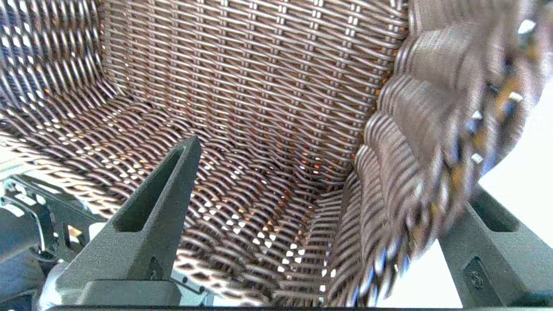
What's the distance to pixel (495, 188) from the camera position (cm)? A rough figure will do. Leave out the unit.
24
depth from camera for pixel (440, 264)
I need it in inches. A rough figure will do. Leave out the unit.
11
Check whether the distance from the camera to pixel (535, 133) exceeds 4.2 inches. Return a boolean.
true
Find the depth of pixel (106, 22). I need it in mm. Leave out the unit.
299
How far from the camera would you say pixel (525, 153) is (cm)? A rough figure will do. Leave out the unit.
23
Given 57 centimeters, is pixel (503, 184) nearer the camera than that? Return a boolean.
true
